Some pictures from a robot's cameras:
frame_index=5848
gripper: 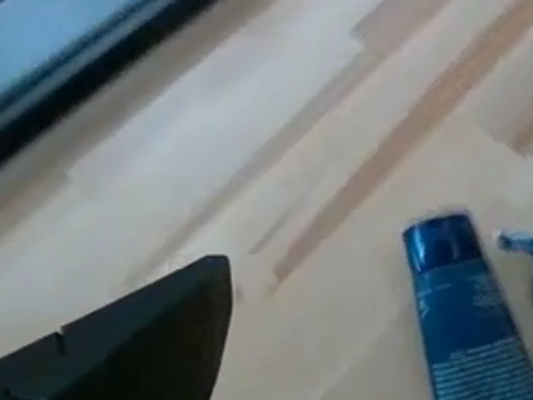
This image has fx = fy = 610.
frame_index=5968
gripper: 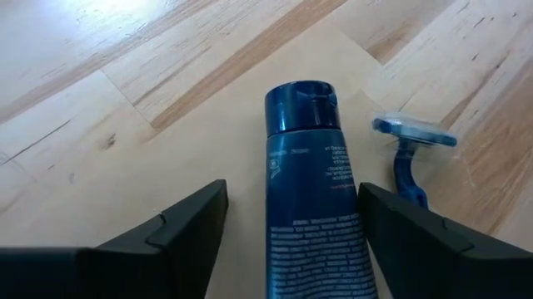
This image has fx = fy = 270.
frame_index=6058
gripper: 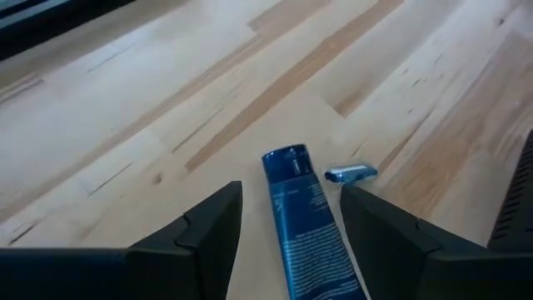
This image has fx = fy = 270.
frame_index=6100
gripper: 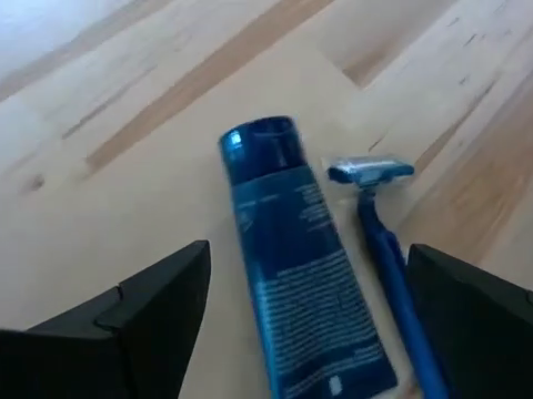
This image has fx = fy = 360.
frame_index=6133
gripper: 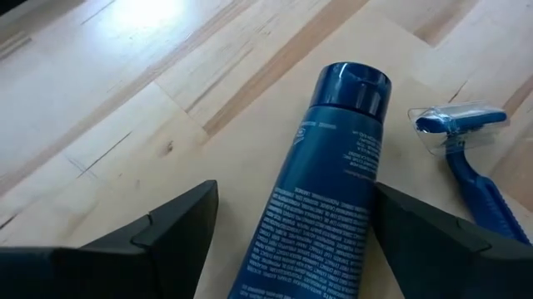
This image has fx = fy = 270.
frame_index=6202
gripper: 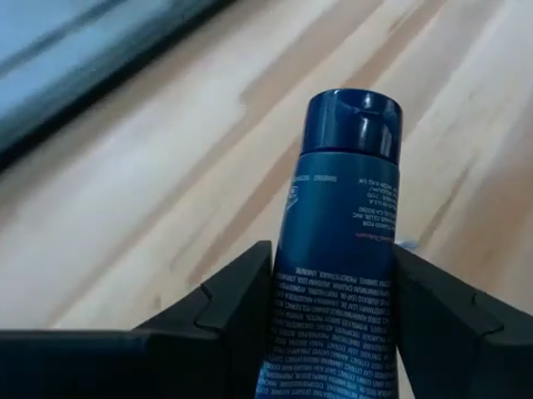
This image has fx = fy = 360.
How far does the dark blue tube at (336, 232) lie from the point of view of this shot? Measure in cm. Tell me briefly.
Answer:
8.9 centimetres or so.
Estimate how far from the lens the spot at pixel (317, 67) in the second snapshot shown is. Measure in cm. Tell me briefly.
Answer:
13.3 centimetres, roughly.
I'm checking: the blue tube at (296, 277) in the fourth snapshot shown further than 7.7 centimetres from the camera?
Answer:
yes
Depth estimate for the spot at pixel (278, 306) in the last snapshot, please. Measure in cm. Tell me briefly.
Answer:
I'd estimate 9.0 centimetres.
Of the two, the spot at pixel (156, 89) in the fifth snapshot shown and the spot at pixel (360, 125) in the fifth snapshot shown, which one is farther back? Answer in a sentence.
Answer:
The more distant is the spot at pixel (156, 89) in the fifth snapshot shown.
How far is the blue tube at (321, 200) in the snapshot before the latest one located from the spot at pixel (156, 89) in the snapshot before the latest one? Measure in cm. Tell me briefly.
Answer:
Approximately 9.2 centimetres.
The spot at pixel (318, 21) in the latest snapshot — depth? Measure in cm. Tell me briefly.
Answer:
30.2 centimetres from the camera.
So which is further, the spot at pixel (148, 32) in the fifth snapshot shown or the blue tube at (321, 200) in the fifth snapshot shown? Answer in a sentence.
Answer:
The spot at pixel (148, 32) in the fifth snapshot shown is further away.
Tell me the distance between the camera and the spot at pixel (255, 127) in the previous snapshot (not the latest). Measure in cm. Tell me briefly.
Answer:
11.9 centimetres, roughly.
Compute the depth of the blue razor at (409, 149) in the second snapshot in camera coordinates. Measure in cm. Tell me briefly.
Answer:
I'd say 11.5 centimetres.
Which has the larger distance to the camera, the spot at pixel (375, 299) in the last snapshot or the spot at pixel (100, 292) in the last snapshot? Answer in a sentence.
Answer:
The spot at pixel (100, 292) in the last snapshot is the farther one.
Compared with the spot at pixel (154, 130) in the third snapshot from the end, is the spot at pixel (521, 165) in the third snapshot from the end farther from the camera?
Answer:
yes
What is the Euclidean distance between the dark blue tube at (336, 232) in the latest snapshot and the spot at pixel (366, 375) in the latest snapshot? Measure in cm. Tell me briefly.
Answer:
It comes to 3.4 centimetres.
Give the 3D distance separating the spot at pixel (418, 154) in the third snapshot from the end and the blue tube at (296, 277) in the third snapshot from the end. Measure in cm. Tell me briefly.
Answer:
It comes to 9.0 centimetres.
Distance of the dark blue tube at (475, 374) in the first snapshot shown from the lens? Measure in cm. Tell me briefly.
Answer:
20.1 centimetres or so.
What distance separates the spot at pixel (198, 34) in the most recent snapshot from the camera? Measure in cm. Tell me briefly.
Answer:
Close to 29.5 centimetres.
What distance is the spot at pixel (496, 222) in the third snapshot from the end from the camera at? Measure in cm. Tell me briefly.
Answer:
It's roughly 15.8 centimetres from the lens.
